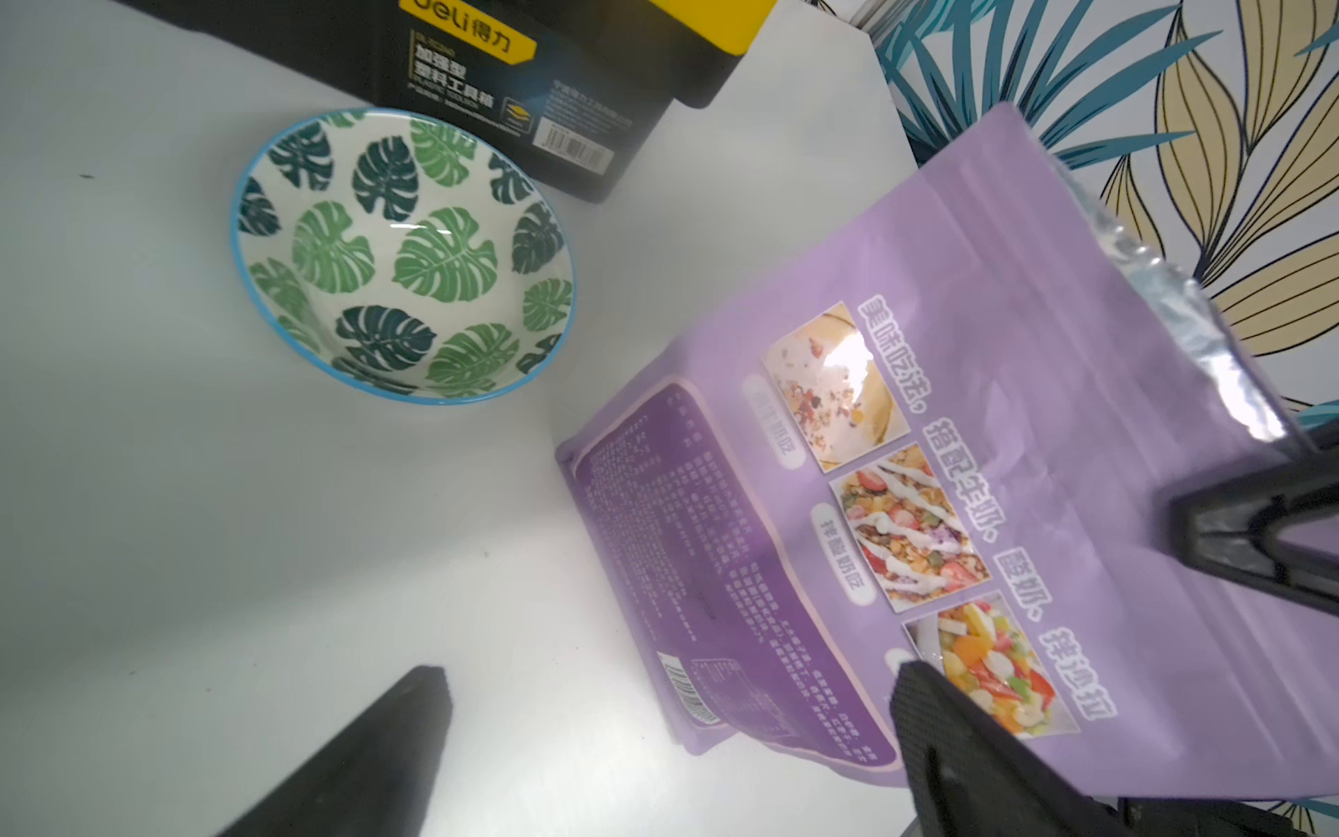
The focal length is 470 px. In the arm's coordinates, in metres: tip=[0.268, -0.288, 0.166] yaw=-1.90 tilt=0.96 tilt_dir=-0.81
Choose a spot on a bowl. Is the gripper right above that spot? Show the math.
Bowl: at (402, 254)
Going straight down, the gripper lands at: (490, 634)
Error right in the picture ~ -0.064 m
Error up in the picture ~ 0.162 m
Picture right, in the arm's axes = (cos(yaw), sin(yaw)) = (cos(-1.90), sin(-1.90)) = (-0.323, -0.946)
Picture up, in the arm's axes = (-sin(yaw), cos(yaw)) = (0.946, -0.323)
Move = error right * picture right + error up * picture up = -0.064 * (-0.323, -0.946) + 0.162 * (0.946, -0.323) = (0.174, 0.008) m
New position = tip + move = (0.268, -0.288) + (0.174, 0.008) = (0.442, -0.280) m
Distance to move = sqrt(0.174**2 + 0.008**2) = 0.174 m
Lined up (within 0.02 m)? 0.174 >= 0.02, so no
